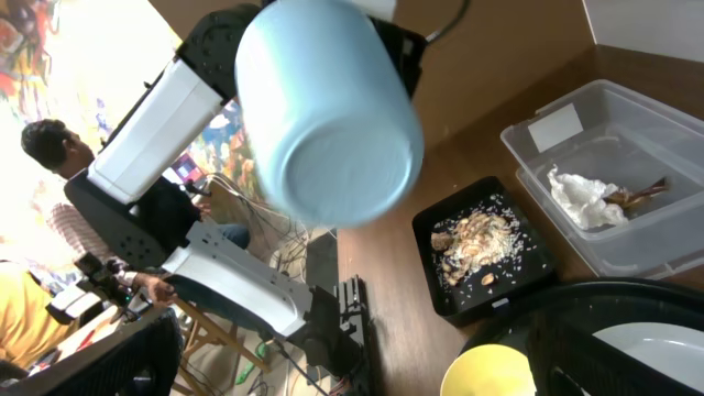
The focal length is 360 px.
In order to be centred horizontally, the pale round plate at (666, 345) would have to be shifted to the left.
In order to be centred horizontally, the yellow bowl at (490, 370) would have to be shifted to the left.
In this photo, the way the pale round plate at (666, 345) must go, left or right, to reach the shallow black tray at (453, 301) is left.
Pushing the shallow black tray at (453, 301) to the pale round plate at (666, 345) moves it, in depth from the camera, closer
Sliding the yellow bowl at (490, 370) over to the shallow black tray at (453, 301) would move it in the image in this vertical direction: up.
